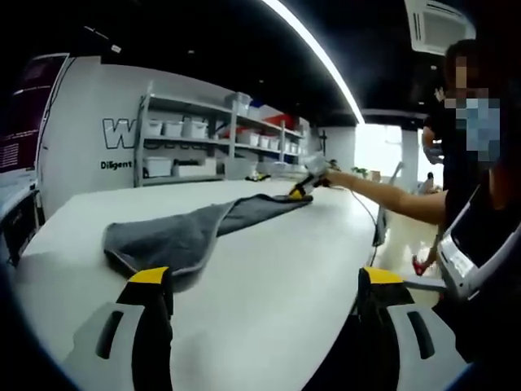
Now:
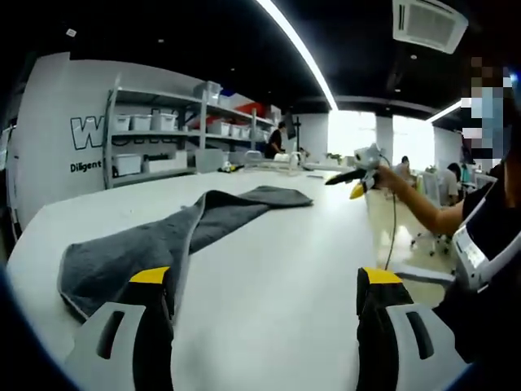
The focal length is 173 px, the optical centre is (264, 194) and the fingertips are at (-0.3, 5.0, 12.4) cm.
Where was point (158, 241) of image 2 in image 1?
[190, 226]
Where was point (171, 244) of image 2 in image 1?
[201, 227]
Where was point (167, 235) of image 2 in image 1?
[198, 222]
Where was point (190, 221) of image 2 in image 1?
[220, 214]
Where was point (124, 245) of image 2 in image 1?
[160, 227]
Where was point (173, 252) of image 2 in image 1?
[205, 232]
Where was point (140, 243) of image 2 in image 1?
[173, 227]
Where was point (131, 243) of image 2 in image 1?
[165, 226]
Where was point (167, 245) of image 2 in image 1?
[198, 229]
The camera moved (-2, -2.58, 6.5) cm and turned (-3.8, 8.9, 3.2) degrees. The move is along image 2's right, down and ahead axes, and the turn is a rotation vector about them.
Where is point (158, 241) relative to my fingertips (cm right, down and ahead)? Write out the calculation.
In image 1: (190, 226)
Lens distortion: too large to triangulate
Depth by eye ≈ 24.4 cm
Right of the camera ≈ -17.8 cm
Down from the camera ≈ 7.8 cm
From the fingertips = (right, down, depth) − fingertips = (-17.8, 7.8, 24.4) − (-0.3, 5.0, 12.4) = (-17.5, 2.8, 12.0) cm
Would the fingertips close on that exact spot? no
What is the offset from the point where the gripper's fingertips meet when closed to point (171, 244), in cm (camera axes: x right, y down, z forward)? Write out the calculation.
In image 1: (201, 227)
Lens distortion: too large to triangulate
Depth by eye ≈ 24.1 cm
Right of the camera ≈ -14.9 cm
Down from the camera ≈ 7.9 cm
From the fingertips = (right, down, depth) − fingertips = (-14.9, 7.9, 24.1) − (-0.3, 5.0, 12.4) = (-14.6, 2.9, 11.7) cm
Would the fingertips close on that exact spot? no
